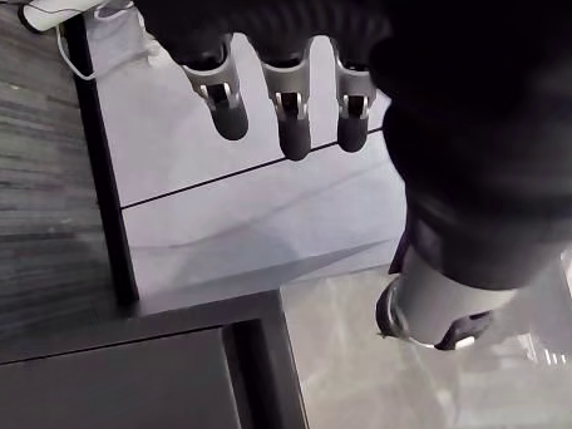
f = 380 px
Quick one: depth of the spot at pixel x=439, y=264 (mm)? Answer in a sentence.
Measured from the camera, the spot at pixel x=439, y=264 is 74 mm away.

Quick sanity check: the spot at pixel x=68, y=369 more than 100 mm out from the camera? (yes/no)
yes

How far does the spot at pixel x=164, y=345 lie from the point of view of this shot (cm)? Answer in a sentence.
In camera coordinates, the spot at pixel x=164, y=345 has a depth of 24.1 cm.

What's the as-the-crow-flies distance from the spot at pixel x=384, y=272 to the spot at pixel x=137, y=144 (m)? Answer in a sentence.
Between the spot at pixel x=384, y=272 and the spot at pixel x=137, y=144, the distance is 0.730 m.

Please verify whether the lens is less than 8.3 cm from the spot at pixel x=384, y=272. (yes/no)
no

